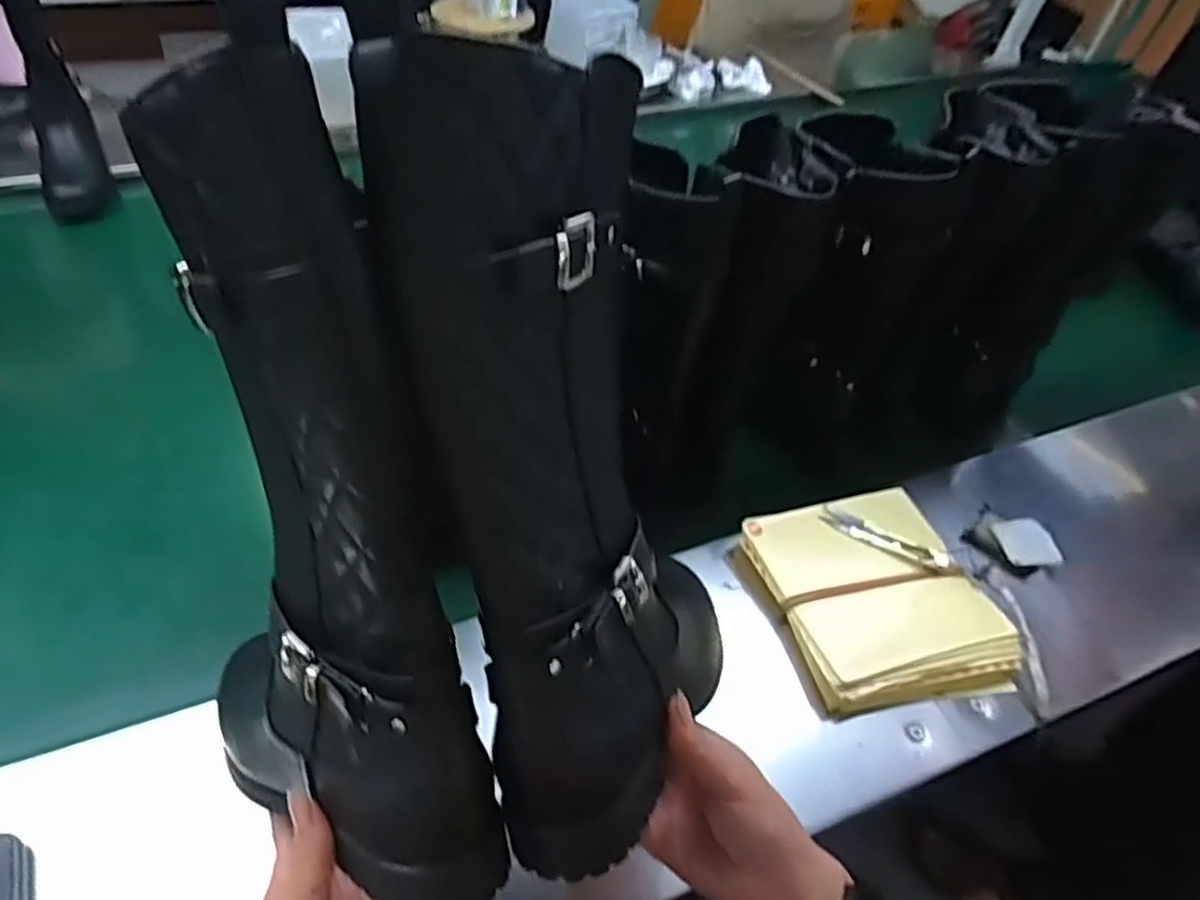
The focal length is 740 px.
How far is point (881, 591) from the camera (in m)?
0.597
